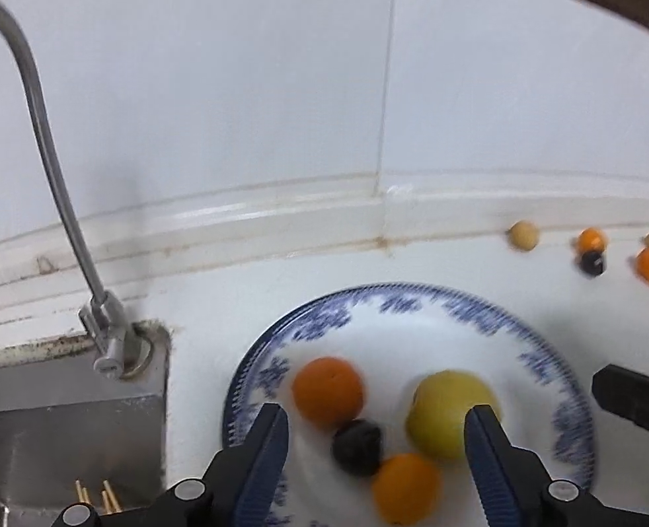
| the spot at column 522, row 475 distance to camera (centimeters) | 7.4 |
| greater camera distance (the spot at column 428, row 286, the spot at column 629, row 473) | spot at column 428, row 286 |
| sensor-to-spot at column 40, row 355 distance (centimeters) | 27.7 |
| the spot at column 379, row 173 camera range (centimeters) | 33.6 |
| sensor-to-spot at column 435, row 512 distance (centimeters) | 17.0 |
| the spot at column 86, row 520 depth from viewpoint (centimeters) | 6.2 |
